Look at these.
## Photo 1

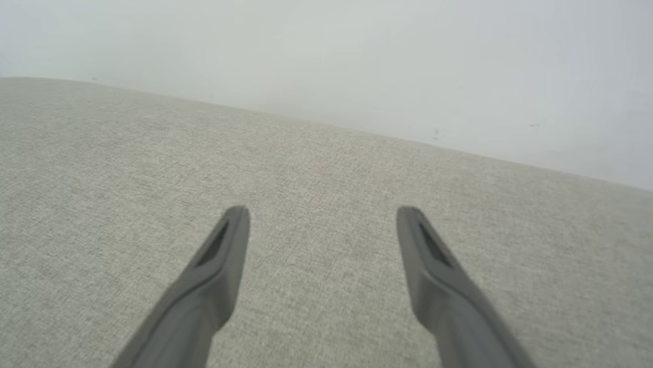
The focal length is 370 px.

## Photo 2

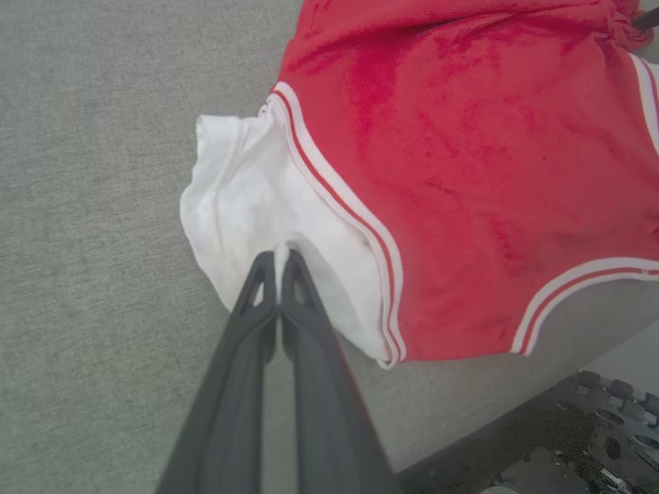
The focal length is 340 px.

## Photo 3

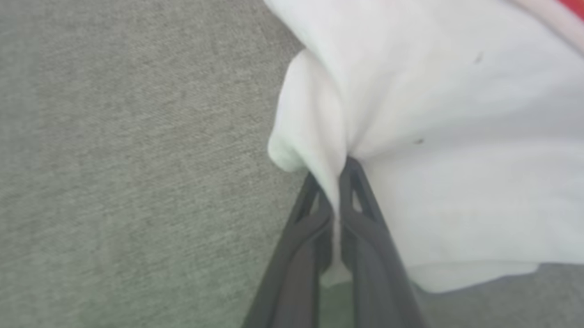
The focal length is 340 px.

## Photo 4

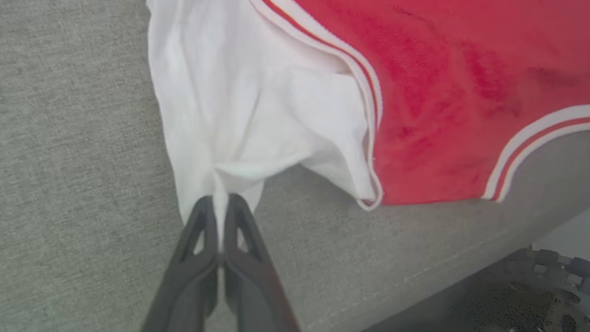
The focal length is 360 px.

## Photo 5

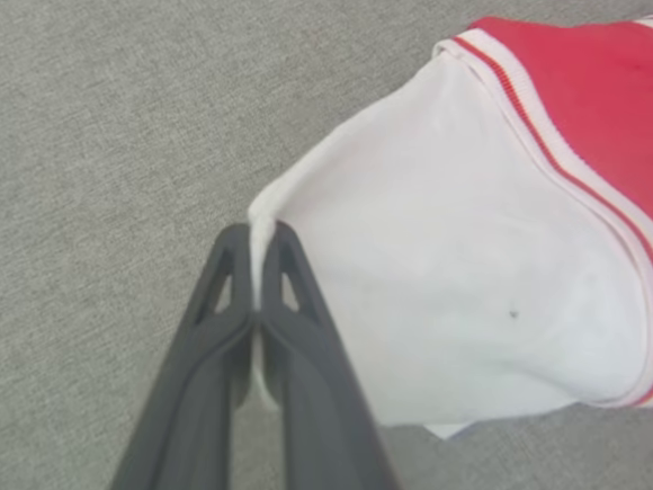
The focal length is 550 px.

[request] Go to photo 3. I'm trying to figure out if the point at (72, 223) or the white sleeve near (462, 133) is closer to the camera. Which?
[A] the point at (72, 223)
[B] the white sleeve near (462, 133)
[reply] B
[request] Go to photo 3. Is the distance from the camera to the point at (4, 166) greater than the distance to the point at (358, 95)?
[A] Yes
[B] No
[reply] A
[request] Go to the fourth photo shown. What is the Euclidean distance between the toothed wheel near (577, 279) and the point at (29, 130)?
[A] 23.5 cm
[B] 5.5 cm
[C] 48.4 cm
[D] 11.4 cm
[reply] C
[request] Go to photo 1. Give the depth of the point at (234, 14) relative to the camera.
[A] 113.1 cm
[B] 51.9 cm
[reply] B
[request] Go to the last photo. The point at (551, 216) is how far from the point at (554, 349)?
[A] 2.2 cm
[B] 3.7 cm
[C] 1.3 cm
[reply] B
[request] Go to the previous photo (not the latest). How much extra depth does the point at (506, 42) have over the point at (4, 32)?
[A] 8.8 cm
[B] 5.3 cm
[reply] A
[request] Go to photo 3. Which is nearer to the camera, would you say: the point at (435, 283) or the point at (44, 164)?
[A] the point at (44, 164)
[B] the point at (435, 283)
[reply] B
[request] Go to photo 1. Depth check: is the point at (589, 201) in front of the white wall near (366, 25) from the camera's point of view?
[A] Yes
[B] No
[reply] A
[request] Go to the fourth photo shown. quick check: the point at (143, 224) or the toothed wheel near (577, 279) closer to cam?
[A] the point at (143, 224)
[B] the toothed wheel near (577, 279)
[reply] A
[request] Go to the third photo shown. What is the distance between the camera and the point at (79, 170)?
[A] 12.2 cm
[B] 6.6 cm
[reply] A
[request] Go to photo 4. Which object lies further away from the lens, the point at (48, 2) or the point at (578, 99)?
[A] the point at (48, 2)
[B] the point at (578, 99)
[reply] B
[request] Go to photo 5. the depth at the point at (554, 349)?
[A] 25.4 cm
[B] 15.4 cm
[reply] B
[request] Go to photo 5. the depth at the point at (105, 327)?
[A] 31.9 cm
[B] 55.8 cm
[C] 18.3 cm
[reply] C
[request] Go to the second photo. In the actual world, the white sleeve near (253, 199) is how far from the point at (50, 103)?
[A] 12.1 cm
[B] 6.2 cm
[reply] A
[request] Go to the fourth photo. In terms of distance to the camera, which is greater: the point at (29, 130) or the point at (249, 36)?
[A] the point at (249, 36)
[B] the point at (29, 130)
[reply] A
